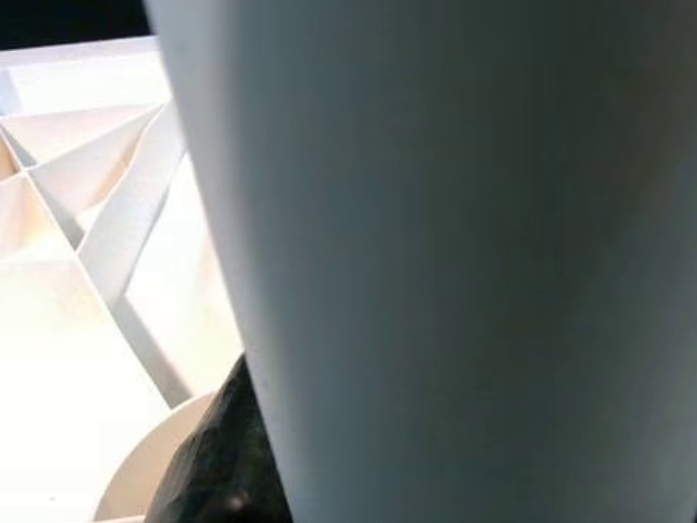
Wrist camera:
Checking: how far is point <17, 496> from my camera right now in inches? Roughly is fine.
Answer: 7 inches.
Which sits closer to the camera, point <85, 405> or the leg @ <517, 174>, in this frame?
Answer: The leg @ <517, 174>.
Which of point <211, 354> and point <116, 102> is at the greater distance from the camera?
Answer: Point <116, 102>.
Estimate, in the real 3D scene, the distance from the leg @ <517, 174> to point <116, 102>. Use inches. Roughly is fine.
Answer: 16 inches.
